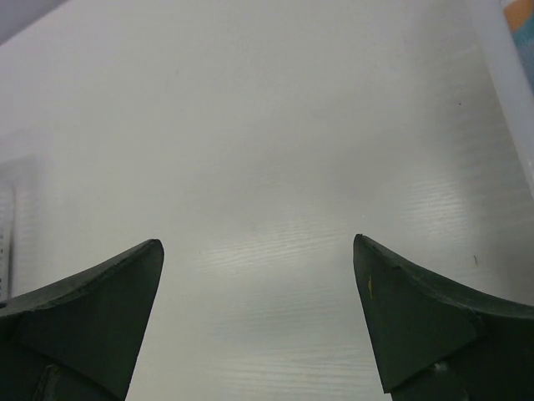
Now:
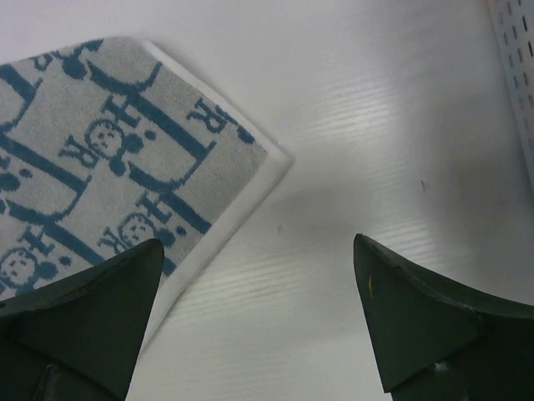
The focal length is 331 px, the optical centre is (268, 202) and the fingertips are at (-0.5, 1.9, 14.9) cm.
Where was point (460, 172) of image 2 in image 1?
[507, 250]
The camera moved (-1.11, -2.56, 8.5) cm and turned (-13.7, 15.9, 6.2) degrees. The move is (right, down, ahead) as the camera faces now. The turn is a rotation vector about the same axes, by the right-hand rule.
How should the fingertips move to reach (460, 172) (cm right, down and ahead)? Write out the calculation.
In image 1: (507, 250)
Lens distortion: small
Without the rotation = (507, 250) rotated by (13.7, -15.9, -6.2) degrees = (388, 151)
Parallax in x = 388 − 460 = -72 px
Pixels from centre = 388 − 268 = 120 px
Depth = (focal length × move right − pixels from centre × move ahead) / parallax = (331 × (-1.11) − 120 × 8.5) / (-72) = (-367.41 − 1020) / (-72) = -1387.41 / (-72) = 19.3 cm
Right of the camera = (x − centre x) × depth / focal length = (460 − 268) × 19.3 / 331 = 11.2 cm
Down from the camera = (y − centre y) × depth / focal length = (172 − 202) × 19.3 / 331 = -1.7 cm
From the fingertips = (right, down, depth) − fingertips = (11.2, -1.7, 19.3) − (-0.5, 1.9, 14.9) = (11.7, -3.6, 4.4) cm
If I closed now, would that point be between the fingertips? no
